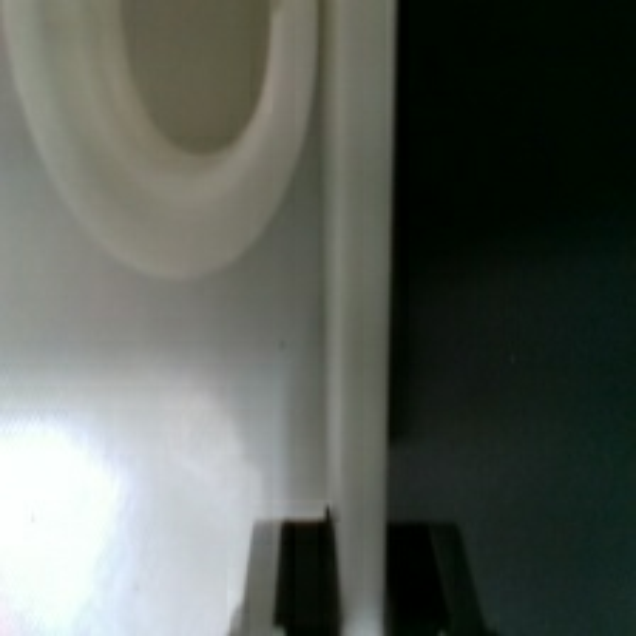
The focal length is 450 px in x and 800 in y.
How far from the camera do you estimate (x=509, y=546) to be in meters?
0.12

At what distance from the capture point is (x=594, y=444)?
0.388 ft
